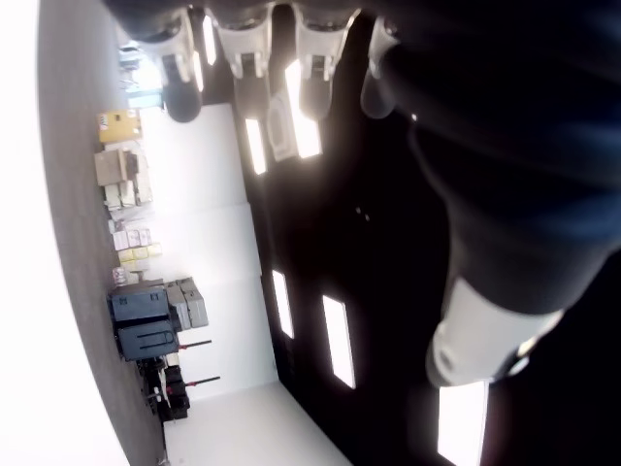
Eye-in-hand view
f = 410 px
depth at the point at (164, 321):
436.0 cm
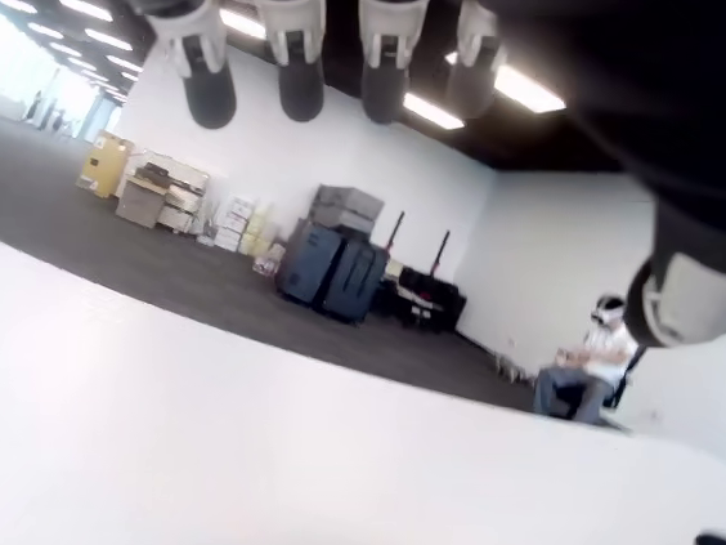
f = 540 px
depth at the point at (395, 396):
48.0 cm
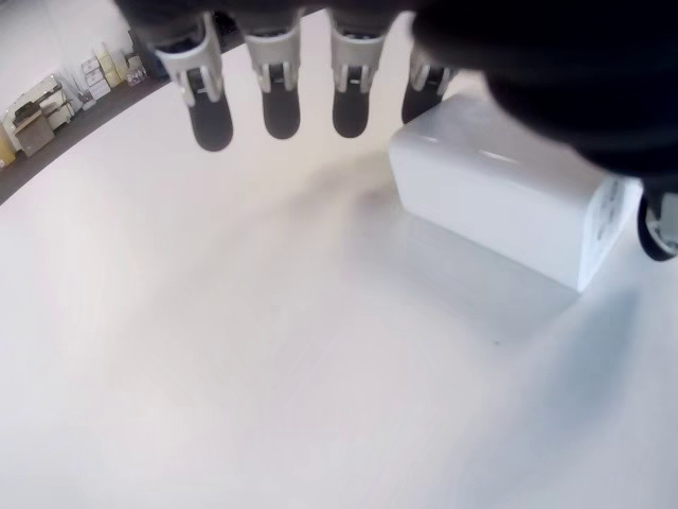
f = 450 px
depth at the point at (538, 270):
10.4 cm
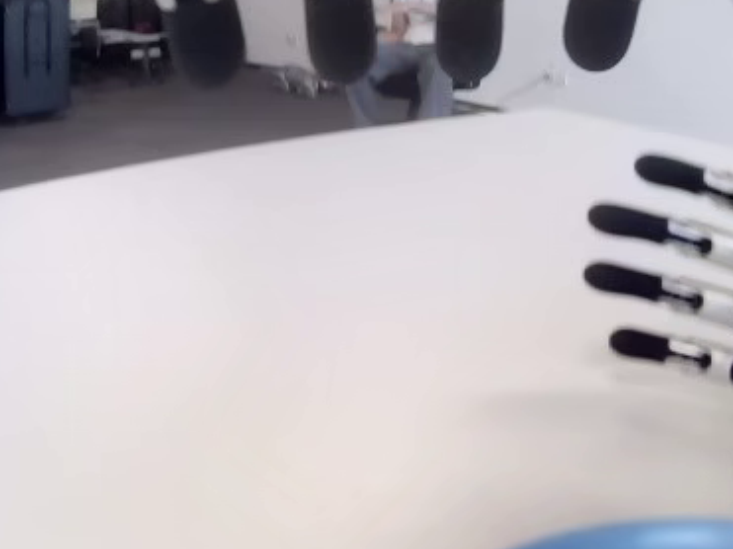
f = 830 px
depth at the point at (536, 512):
25.0 cm
